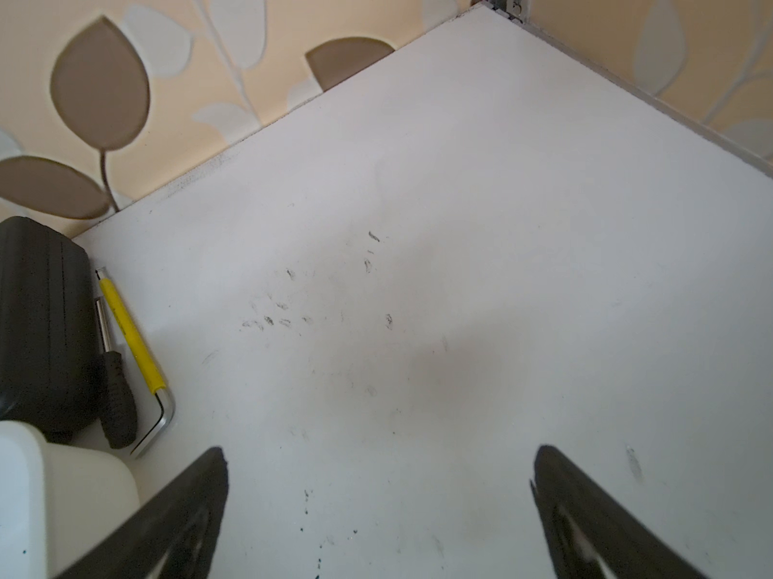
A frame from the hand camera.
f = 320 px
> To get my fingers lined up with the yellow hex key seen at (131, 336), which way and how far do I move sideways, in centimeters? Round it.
left by 20cm
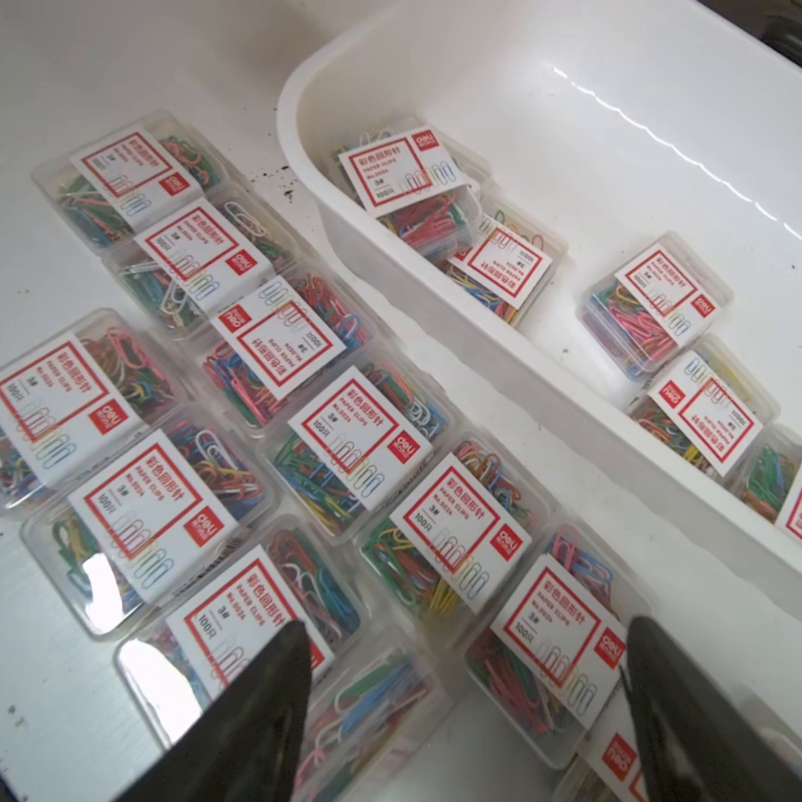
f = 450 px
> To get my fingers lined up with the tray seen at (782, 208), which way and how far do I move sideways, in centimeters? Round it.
right by 20cm
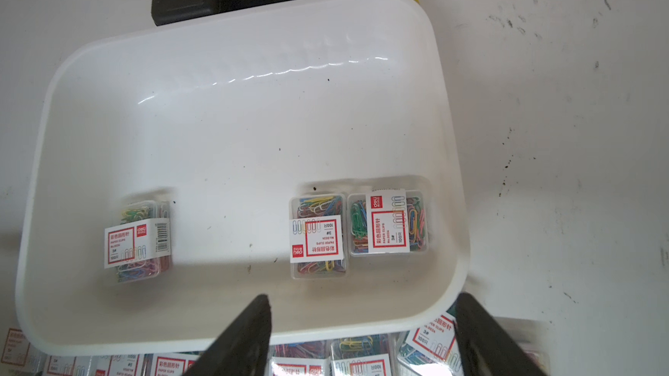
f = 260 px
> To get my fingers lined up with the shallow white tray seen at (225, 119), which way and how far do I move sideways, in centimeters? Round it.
left by 15cm
